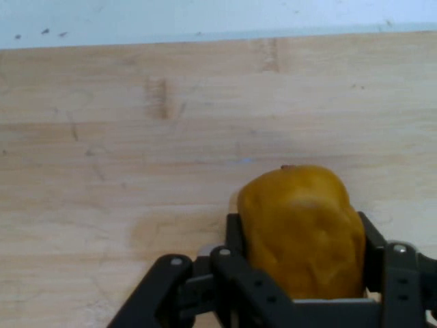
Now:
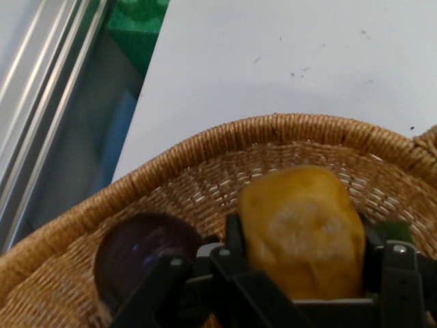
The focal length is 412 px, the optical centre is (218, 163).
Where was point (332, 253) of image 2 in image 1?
moved
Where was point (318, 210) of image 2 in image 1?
moved
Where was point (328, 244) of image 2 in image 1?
moved
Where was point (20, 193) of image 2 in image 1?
out of view
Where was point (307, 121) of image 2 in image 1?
out of view
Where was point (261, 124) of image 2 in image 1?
out of view
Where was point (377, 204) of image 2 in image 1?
out of view
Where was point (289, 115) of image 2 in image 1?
out of view
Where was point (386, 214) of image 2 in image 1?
out of view
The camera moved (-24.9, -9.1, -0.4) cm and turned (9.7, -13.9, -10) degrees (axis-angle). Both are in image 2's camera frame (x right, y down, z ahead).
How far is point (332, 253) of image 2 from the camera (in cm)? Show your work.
In image 1: it moved, so can't triangulate
Depth by eye ≈ 14.4 cm
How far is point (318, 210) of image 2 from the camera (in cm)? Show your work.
In image 1: it moved, so can't triangulate
Depth by eye ≈ 15.2 cm
